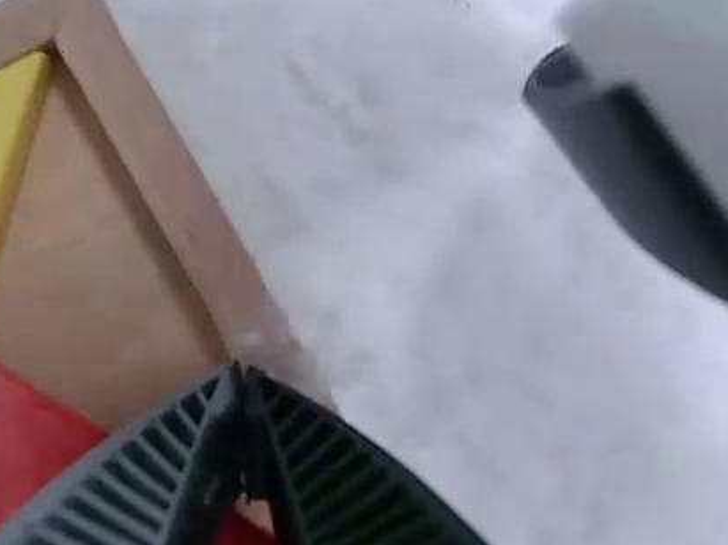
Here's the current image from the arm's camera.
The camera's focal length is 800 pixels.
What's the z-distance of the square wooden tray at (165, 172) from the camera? The square wooden tray at (165, 172) sits about 0.126 meters away.
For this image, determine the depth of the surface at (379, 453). I'd estimate 0.105 meters.
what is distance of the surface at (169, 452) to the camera That's 0.104 meters.
